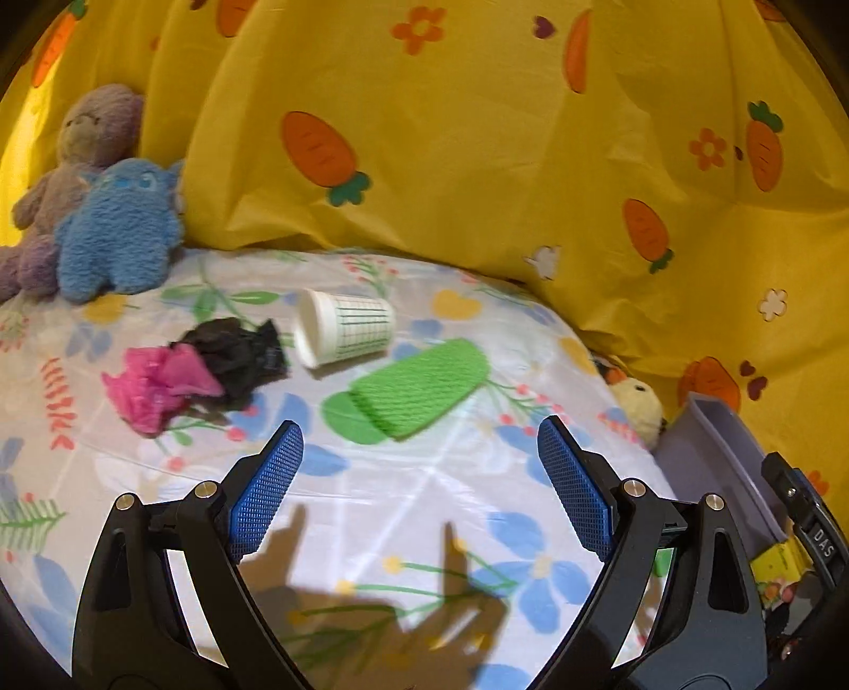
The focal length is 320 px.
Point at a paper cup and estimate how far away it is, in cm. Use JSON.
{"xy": [341, 334], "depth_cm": 25.7}
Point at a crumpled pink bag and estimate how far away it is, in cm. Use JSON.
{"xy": [159, 387], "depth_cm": 16.9}
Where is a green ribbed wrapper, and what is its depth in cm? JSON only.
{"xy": [419, 390], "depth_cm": 25.6}
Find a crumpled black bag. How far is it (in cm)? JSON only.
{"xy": [239, 355], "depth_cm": 18.4}
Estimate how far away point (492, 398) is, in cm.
30.4
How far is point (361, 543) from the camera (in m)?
0.165
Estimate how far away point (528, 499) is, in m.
0.219
